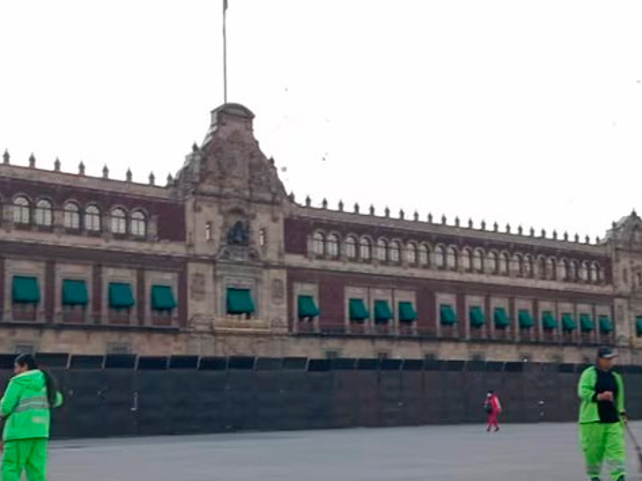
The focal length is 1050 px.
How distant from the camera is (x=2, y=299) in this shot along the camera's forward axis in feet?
146

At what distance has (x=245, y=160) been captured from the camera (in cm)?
5311

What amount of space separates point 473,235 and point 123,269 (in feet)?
76.3

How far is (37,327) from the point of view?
45217 millimetres

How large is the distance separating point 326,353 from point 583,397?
41062mm

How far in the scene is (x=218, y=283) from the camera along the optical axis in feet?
167

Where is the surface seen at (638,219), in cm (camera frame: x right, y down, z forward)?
(2165, -143, 7285)

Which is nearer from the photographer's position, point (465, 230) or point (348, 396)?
point (348, 396)

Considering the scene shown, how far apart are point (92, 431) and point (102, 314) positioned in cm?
1627

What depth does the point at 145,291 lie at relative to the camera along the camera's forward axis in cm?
4877

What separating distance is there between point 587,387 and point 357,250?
43795mm

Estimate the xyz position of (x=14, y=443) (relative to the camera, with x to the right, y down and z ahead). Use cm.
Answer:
(-313, 208, 1063)

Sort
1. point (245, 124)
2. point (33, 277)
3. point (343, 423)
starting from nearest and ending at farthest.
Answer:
point (343, 423) → point (33, 277) → point (245, 124)

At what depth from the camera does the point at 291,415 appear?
36106 mm

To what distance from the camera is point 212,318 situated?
1981 inches

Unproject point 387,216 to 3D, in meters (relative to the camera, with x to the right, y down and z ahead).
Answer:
(3.67, -1.31, 58.76)

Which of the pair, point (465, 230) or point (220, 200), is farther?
point (465, 230)

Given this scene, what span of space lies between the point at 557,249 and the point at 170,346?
2888 centimetres

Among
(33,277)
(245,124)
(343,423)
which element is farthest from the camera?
(245,124)

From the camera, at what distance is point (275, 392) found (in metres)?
35.8

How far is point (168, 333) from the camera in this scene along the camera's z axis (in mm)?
49075

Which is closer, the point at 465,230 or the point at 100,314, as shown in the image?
the point at 100,314

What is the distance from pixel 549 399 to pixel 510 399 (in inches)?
90.0
